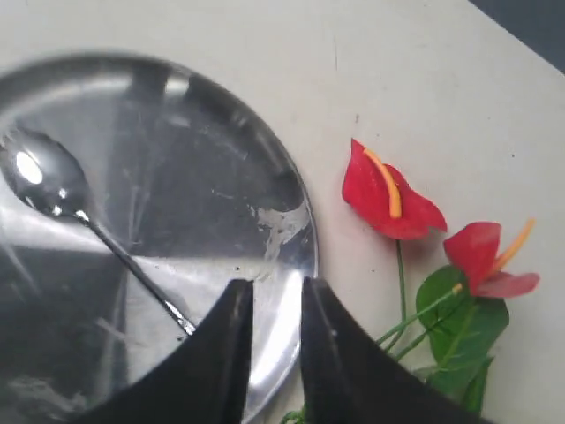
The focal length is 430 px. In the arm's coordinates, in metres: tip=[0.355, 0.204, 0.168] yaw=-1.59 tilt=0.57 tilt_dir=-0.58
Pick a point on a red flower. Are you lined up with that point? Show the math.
Red flower: pixel (393, 189)
Going straight down, the gripper lands at: (186, 270)
Offset right in the image: about 0.152 m
Offset up in the image: about 0.062 m
Image right, in the arm's axes = (cos(yaw), sin(yaw)) = (cos(-1.59), sin(-1.59)) = (-0.019, -1.000)
Image up, in the arm's axes = (-sin(yaw), cos(yaw)) = (1.000, -0.019)
Move = offset right * image right + offset up * image up = 0.152 * (-0.019, -1.000) + 0.062 * (1.000, -0.019) = (0.059, -0.153) m
New position = tip + move = (0.355, 0.204) + (0.059, -0.153) = (0.414, 0.051) m
Length of the move = sqrt(0.059^2 + (-0.153)^2) = 0.164 m
Lined up (within 0.02 m)? 0.164 >= 0.02, so no
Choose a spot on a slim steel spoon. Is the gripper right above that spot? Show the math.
Slim steel spoon: pixel (88, 223)
Going straight down, the gripper lands at: (186, 270)
Offset right in the image: about -0.062 m
Offset up in the image: about 0.030 m
Image right, in the arm's axes = (cos(yaw), sin(yaw)) = (cos(-1.59), sin(-1.59)) = (-0.019, -1.000)
Image up, in the arm's axes = (-sin(yaw), cos(yaw)) = (1.000, -0.019)
Move = offset right * image right + offset up * image up = -0.062 * (-0.019, -1.000) + 0.030 * (1.000, -0.019) = (0.031, 0.061) m
New position = tip + move = (0.355, 0.204) + (0.031, 0.061) = (0.386, 0.265) m
Length of the move = sqrt(0.031^2 + 0.061^2) = 0.068 m
Lined up (within 0.02 m)? 0.068 >= 0.02, so no
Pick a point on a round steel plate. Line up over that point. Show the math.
Round steel plate: pixel (195, 132)
Going straight down, the gripper lands at: (186, 270)
Offset right in the image: about 0.002 m
Offset up in the image: about 0.095 m
Image right, in the arm's axes = (cos(yaw), sin(yaw)) = (cos(-1.59), sin(-1.59)) = (-0.019, -1.000)
Image up, in the arm's axes = (-sin(yaw), cos(yaw)) = (1.000, -0.019)
Move = offset right * image right + offset up * image up = 0.002 * (-0.019, -1.000) + 0.095 * (1.000, -0.019) = (0.095, -0.004) m
New position = tip + move = (0.355, 0.204) + (0.095, -0.004) = (0.450, 0.200) m
Length of the move = sqrt(0.095^2 + (-0.004)^2) = 0.095 m
Already lined up (within 0.02 m)? 0.095 >= 0.02, so no
